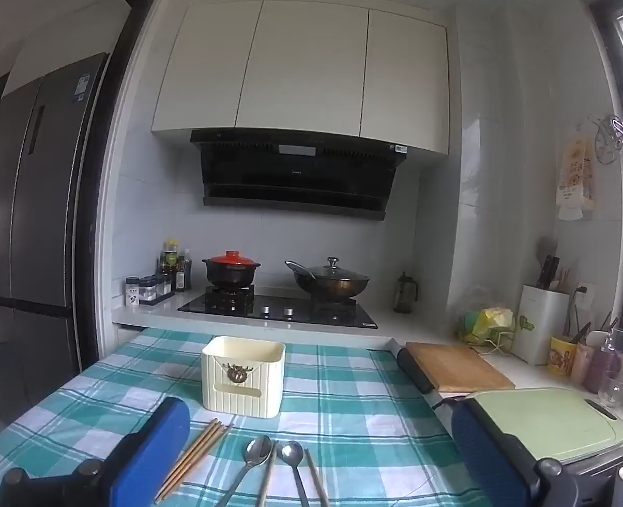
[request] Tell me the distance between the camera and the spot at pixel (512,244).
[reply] 1004 millimeters.
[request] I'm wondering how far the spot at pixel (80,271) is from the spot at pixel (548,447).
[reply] 1412 millimeters.
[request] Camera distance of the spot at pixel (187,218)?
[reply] 1586 millimeters.
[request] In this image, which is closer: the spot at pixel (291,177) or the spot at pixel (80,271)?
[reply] The spot at pixel (80,271).
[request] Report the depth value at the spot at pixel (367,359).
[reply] 950 millimeters.
